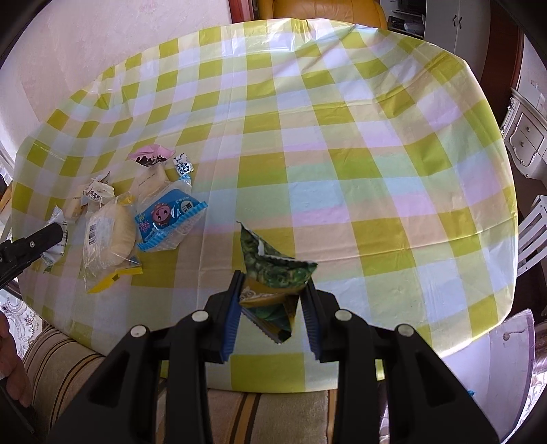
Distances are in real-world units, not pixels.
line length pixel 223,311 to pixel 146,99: 530 mm
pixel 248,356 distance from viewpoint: 138 mm
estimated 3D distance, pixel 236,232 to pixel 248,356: 113 mm
